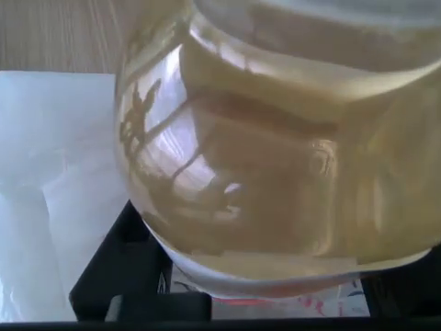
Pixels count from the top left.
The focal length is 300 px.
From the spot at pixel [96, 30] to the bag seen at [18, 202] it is 27.6 centimetres.
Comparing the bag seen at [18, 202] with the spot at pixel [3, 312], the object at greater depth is the bag seen at [18, 202].
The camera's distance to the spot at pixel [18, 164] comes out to 12.8 centimetres.
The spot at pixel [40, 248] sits 11.6 centimetres from the camera.
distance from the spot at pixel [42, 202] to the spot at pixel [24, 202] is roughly 1.0 centimetres
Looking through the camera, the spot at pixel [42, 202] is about 13.0 centimetres away.
